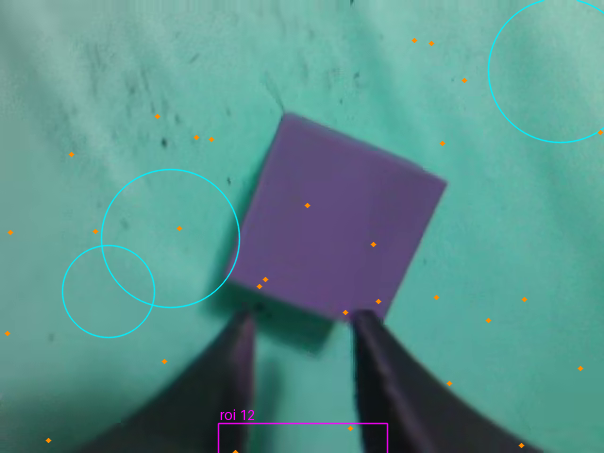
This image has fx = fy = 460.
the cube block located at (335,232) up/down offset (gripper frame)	0.004m up
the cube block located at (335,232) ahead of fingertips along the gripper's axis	0.035m
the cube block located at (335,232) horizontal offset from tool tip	0.012m to the right
